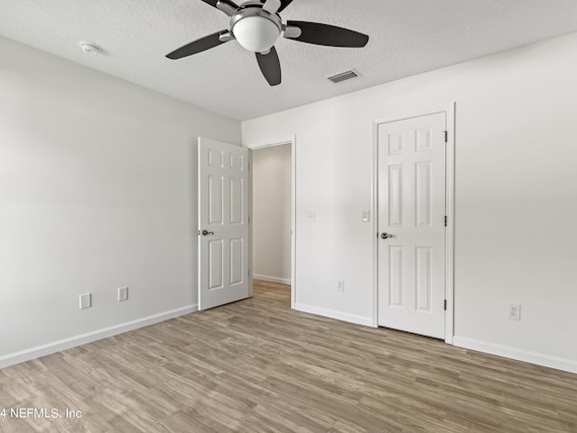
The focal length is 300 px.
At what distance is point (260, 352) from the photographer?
2566 mm

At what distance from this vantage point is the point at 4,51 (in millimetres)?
2358

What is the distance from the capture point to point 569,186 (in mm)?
2199

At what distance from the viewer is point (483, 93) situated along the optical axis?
254cm

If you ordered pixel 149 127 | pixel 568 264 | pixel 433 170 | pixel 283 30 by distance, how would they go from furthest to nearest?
pixel 149 127, pixel 433 170, pixel 568 264, pixel 283 30

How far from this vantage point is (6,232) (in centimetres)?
237

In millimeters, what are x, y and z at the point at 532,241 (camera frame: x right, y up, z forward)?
(1949, -202, 2333)

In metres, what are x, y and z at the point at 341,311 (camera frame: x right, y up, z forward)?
(0.60, -1.09, 3.38)

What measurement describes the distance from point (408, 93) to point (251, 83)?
5.18 feet

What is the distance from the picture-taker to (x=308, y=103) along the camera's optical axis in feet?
11.9

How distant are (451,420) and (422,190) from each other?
6.17 feet

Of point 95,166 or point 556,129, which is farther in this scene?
point 95,166

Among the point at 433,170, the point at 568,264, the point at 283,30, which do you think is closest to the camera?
the point at 283,30

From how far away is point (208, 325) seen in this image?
127 inches

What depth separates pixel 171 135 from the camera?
3.48 m

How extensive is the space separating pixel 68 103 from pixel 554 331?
14.6ft

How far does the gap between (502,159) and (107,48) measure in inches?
133

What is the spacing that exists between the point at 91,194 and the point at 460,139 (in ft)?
11.3

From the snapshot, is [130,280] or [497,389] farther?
[130,280]

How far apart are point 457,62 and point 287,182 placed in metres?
3.25

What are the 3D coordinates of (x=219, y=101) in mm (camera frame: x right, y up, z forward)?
(-823, 1372, 3581)

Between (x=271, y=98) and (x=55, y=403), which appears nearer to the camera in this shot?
(x=55, y=403)

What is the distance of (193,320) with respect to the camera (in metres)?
3.37
